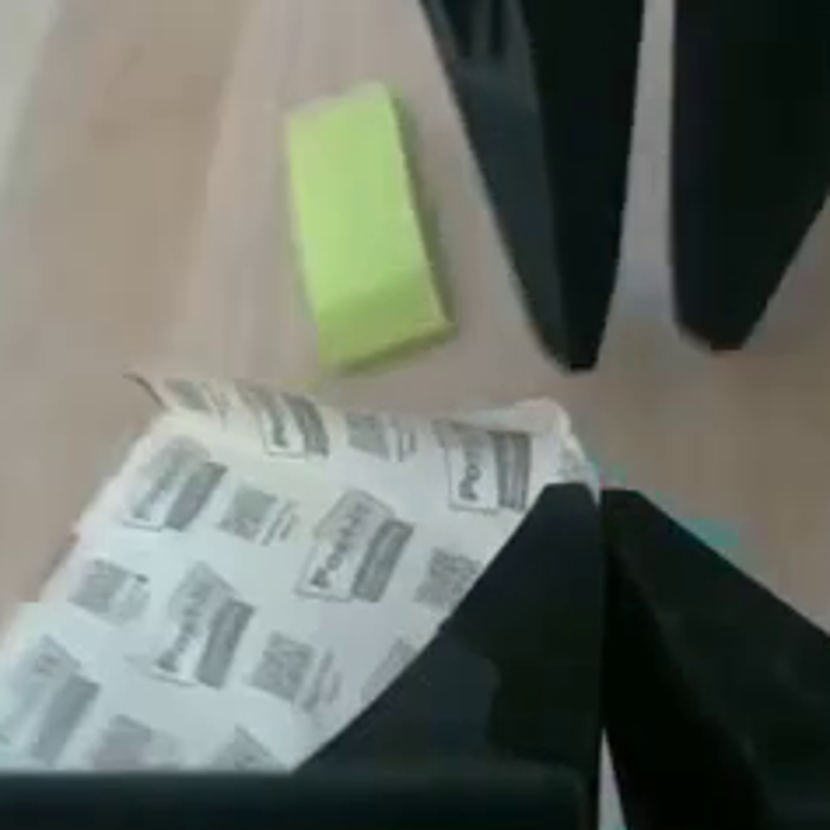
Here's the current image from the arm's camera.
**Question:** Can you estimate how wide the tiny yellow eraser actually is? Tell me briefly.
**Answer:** Somewhere near 22 millimeters.

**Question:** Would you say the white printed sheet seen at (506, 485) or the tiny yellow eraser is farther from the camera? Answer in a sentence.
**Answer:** I think the tiny yellow eraser.

